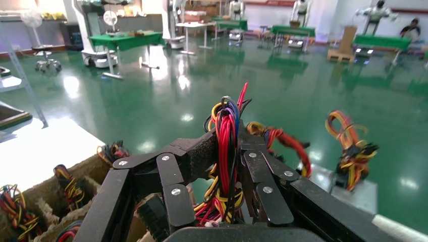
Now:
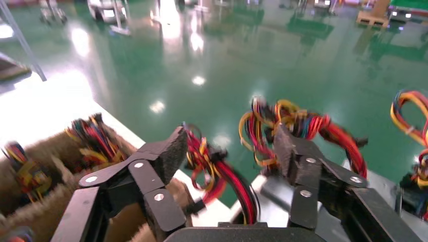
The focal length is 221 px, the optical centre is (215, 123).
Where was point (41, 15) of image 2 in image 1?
[36, 65]
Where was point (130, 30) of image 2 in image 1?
[121, 74]
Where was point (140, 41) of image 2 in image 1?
[132, 84]
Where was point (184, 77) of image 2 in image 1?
[173, 115]
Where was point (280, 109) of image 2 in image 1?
[252, 127]
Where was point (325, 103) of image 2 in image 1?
[306, 131]
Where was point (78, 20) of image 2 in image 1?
[72, 68]
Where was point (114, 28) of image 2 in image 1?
[107, 74]
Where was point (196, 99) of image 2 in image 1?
[187, 134]
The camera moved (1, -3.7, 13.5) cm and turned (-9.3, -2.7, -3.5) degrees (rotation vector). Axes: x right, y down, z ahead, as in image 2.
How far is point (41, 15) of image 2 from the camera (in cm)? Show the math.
Match in image 1: (36, 65)
Lens distortion: small
With the camera's turn undone = (36, 65) rotated by (9.3, 2.7, 3.5) degrees = (47, 16)
Shift in x = 47 - 41 = 6 px, too small to triangulate
Depth by eye ≈ 384.5 cm
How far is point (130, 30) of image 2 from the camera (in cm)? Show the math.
Match in image 1: (121, 74)
Lens distortion: small
With the camera's turn undone = (121, 74) rotated by (9.3, 2.7, 3.5) degrees = (133, 30)
Shift in x = 133 - 130 = 3 px, too small to triangulate
Depth by eye ≈ 354.1 cm
